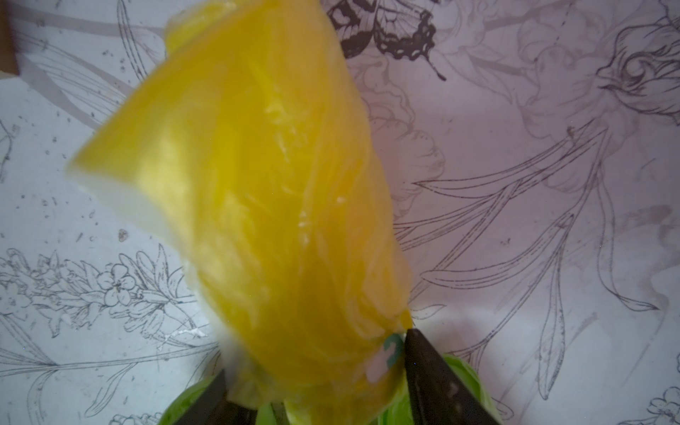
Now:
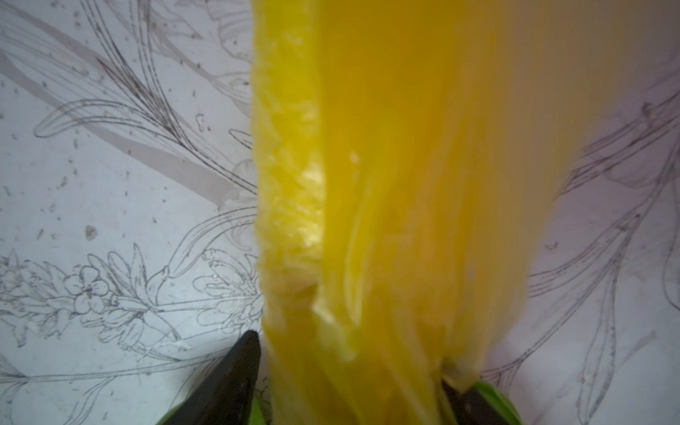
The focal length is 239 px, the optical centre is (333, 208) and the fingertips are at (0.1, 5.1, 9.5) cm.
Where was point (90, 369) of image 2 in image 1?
[115, 357]
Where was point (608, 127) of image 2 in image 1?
[542, 145]
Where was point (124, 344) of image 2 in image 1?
[146, 333]
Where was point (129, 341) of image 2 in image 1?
[151, 330]
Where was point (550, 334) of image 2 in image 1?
[510, 316]
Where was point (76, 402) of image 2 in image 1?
[100, 387]
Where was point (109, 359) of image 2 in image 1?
[133, 347]
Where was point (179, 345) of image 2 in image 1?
[194, 333]
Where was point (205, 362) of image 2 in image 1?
[216, 348]
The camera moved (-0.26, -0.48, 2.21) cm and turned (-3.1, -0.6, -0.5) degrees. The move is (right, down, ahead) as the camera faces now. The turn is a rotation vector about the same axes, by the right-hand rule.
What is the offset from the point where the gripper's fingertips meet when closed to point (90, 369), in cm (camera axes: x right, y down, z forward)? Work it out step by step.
Match in image 1: (115, 357)
Lens distortion: small
Corrected for the turn = (115, 357) rotated by (3.1, 0.6, 0.5) degrees = (125, 337)
Shift in x = 125 - 90 = 35 px
Pixels from centre = 125 - 333 = -208 px
Depth = (focal length * move right - pixels from centre * move ahead) / shift = (239 * (-0.26) - (-208) * 2.21) / 35 = (-62.14 - (-459.68)) / 35 = 397.54 / 35 = 11.4 cm
Right of the camera ≈ -11.6 cm
Down from the camera ≈ 7.2 cm
Offset = (right, down, depth) - fingertips = (-11.6, 7.2, 11.4) - (0.1, 5.1, 9.5) = (-11.7, 2.1, 1.9) cm
Would the fingertips close on that exact spot? no
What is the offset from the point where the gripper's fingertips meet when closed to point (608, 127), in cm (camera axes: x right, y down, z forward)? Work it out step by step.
Match in image 1: (542, 145)
Lens distortion: small
Corrected for the turn = (542, 145) rotated by (3.1, 0.6, 0.5) degrees = (550, 132)
Shift in x = 550 - 608 = -58 px
Pixels from centre = 550 - 333 = 217 px
Depth = (focal length * move right - pixels from centre * move ahead) / shift = (239 * (-0.26) - 217 * 2.21) / (-58) = (-62.14 - 479.57) / (-58) = -541.71 / (-58) = 9.3 cm
Right of the camera ≈ 10.8 cm
Down from the camera ≈ -2.9 cm
Offset = (right, down, depth) - fingertips = (10.8, -2.9, 9.3) - (0.1, 5.1, 9.5) = (10.7, -8.0, -0.2) cm
Would the fingertips close on that exact spot? no
